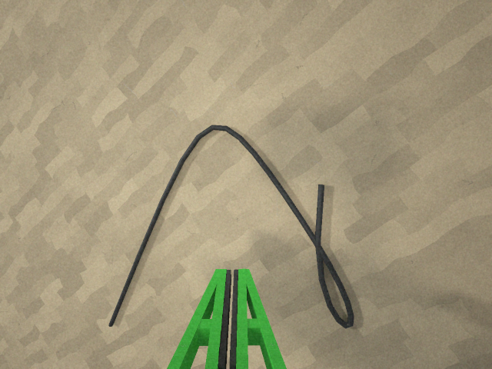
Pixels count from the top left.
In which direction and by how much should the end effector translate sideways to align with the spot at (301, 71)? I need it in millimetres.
Right: 36mm.
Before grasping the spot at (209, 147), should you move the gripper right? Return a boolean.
False
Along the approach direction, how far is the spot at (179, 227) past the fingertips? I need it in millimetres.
59mm.
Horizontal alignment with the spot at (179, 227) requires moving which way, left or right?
Left.
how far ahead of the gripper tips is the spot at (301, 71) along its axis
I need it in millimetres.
63mm.
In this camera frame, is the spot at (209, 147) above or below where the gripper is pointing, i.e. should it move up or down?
Up.
